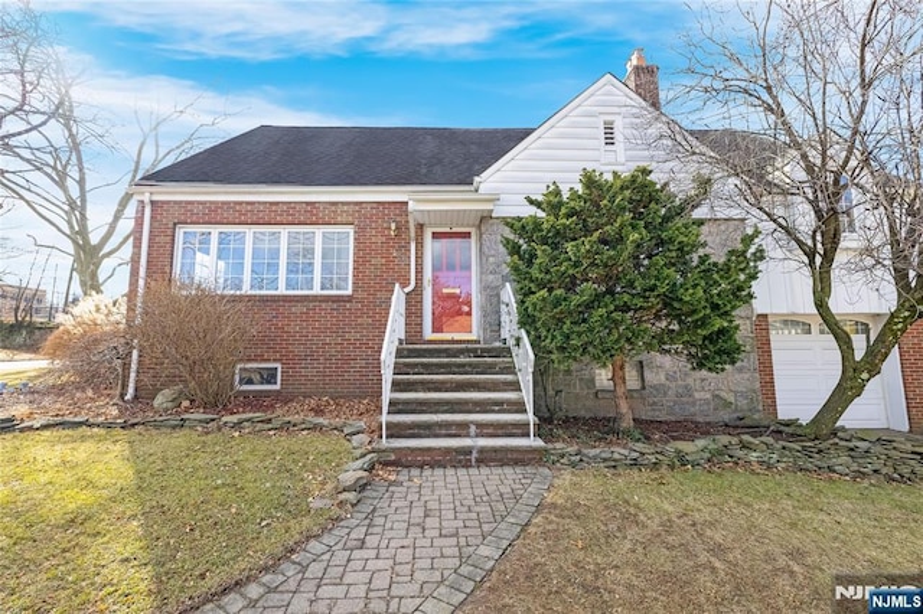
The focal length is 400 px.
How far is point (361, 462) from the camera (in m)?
4.426
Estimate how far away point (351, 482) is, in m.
4.016
